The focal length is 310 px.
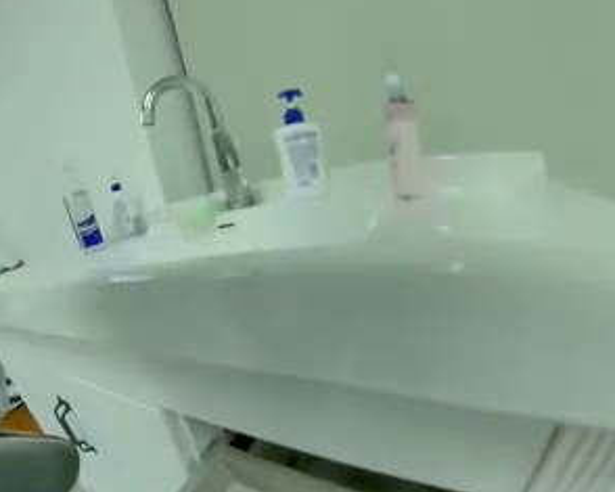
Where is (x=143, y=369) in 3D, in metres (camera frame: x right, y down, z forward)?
(-0.136, 0.098, 0.224)

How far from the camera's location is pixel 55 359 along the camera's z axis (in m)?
0.311

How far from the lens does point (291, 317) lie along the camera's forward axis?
11.0 centimetres

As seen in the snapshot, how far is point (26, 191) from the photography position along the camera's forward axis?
3.324 ft

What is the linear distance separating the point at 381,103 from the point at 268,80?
27.0cm

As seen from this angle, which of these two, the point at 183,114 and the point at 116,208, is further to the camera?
the point at 183,114

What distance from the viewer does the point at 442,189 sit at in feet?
1.597

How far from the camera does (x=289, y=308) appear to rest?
110mm

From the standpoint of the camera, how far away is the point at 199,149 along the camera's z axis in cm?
88.3

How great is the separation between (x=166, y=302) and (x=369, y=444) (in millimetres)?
137

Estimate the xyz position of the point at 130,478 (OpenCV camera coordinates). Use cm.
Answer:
(-27.0, 35.3, 34.9)

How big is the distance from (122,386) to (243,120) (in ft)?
2.411

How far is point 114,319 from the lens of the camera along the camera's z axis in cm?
15.8

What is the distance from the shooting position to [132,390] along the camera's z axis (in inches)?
9.77

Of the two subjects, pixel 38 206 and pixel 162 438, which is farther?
pixel 38 206

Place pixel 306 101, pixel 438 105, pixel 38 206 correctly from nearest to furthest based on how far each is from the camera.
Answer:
1. pixel 438 105
2. pixel 306 101
3. pixel 38 206

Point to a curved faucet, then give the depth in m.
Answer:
(226, 158), 0.574 m

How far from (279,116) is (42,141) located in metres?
0.820
